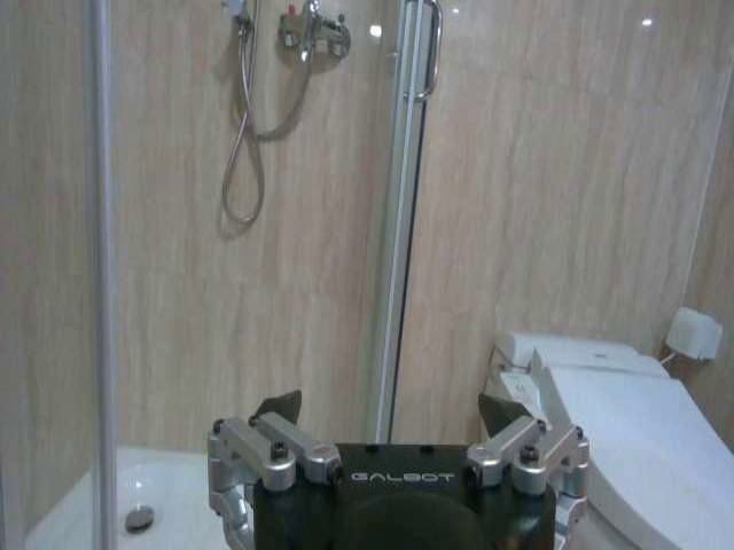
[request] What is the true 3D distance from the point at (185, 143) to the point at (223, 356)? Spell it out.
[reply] fifty-two centimetres
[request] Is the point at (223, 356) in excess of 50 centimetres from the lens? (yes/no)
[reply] yes
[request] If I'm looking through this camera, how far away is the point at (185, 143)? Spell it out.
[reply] one hundred fourteen centimetres
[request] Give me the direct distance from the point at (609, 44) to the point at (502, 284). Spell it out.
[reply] sixty-nine centimetres
